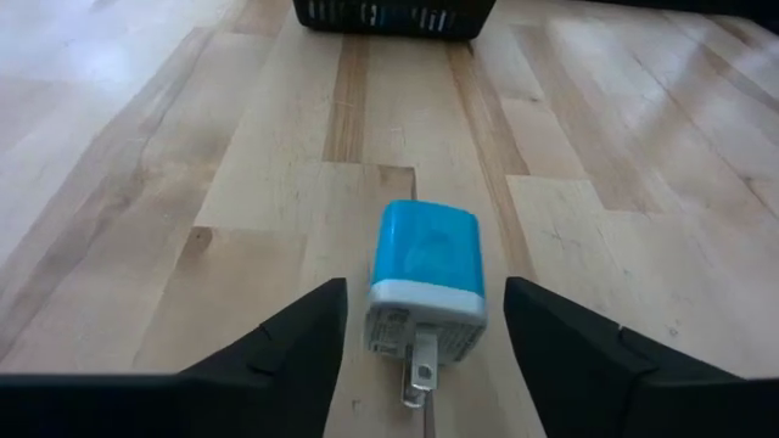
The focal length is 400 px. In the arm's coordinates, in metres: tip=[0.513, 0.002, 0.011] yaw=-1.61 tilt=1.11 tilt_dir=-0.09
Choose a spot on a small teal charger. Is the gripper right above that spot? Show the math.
Small teal charger: at (424, 292)
Where the gripper would land: (429, 291)
Offset right in the image ≈ -0.003 m
Offset up in the image ≈ -0.004 m
Image right, in the arm's axes = (cos(yaw), sin(yaw)) = (cos(-1.61), sin(-1.61)) = (-0.039, -0.999)
Image up, in the arm's axes = (-sin(yaw), cos(yaw)) = (0.999, -0.039)
Move = offset right × image right + offset up × image up = -0.003 × (-0.039, -0.999) + (-0.004) × (0.999, -0.039) = (-0.004, 0.003) m
Goal = tip + move = (0.513, 0.002) + (-0.004, 0.003) = (0.509, 0.005) m
Length of the move = √((-0.004)² + 0.003²) = 0.005 m
Lined up (within 0.02 m)? 0.005 < 0.02, so yes
